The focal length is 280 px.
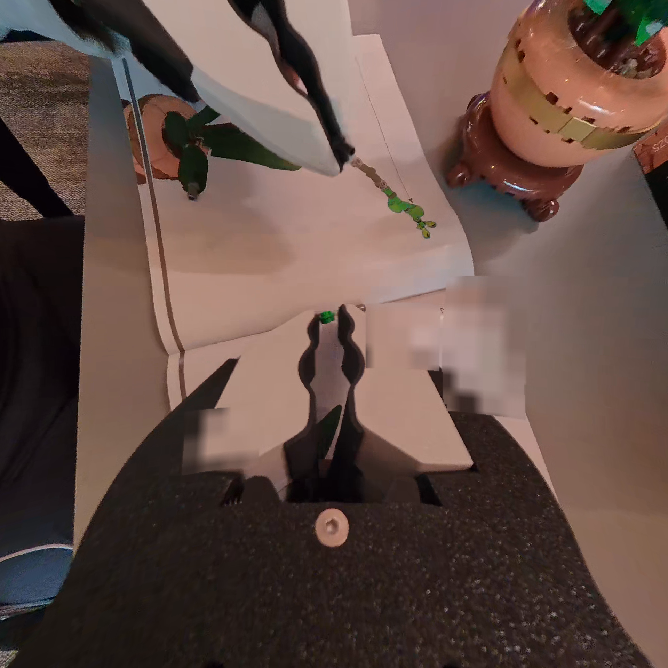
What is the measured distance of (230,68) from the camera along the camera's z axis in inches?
3.57

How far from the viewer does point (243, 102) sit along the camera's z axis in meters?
0.095

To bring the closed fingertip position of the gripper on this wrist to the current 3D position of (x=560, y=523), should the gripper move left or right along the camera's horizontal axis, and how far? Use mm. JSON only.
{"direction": "right", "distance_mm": 45}

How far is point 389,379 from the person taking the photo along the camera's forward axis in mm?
86

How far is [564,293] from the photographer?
17.7cm

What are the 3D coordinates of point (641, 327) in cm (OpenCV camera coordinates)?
(19.6, -0.4, 17.8)

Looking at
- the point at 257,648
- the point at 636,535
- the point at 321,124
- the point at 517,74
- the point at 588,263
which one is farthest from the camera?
the point at 588,263

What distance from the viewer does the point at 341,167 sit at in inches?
4.45

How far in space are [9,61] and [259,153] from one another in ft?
5.052

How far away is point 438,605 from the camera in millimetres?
41

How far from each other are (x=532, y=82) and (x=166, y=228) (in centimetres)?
19.0

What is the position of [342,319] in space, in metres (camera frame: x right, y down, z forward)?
(0.004, -0.006, 0.123)

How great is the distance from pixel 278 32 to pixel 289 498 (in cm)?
18.7

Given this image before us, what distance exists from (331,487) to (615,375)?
0.594 feet

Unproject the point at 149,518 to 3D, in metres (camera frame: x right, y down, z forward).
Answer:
(-0.035, 0.035, 0.054)

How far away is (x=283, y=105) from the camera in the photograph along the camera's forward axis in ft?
0.315

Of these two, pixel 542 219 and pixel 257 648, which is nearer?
pixel 257 648

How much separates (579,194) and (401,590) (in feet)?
0.858

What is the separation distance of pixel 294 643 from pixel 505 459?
54mm

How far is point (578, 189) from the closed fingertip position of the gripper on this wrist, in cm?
20.3

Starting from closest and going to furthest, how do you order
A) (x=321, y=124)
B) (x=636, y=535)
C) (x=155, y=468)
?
(x=155, y=468), (x=321, y=124), (x=636, y=535)

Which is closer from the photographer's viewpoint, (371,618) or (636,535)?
(371,618)

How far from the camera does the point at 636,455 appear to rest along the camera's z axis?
159 millimetres

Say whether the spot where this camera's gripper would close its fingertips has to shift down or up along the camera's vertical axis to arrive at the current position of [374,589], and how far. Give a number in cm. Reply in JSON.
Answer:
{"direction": "down", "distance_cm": 4.9}

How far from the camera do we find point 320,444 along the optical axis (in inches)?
5.45

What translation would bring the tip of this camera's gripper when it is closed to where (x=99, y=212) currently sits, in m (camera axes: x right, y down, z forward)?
(-0.126, -0.055, 0.008)

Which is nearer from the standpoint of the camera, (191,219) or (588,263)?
(191,219)
